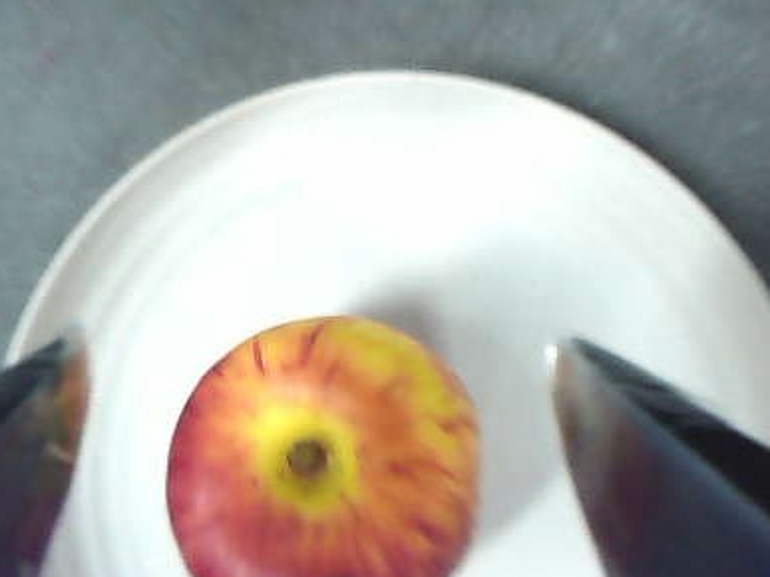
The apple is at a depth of 18.1 cm.
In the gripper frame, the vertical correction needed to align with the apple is 4.6 cm down.
